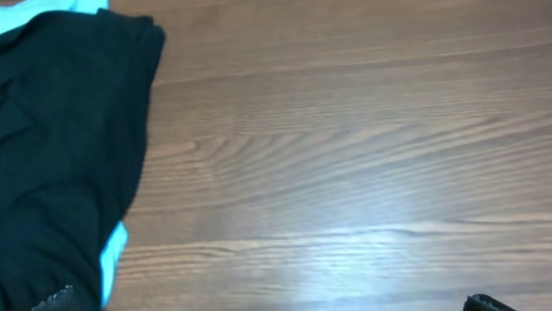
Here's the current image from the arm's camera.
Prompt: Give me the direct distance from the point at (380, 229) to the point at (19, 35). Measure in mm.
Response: 519

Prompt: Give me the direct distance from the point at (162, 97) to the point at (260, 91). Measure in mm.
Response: 124

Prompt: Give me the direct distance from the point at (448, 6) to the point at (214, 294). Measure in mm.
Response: 482

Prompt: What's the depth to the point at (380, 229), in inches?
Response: 17.2

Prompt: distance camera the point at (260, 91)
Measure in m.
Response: 0.509

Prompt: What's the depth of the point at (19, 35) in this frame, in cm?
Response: 52.3

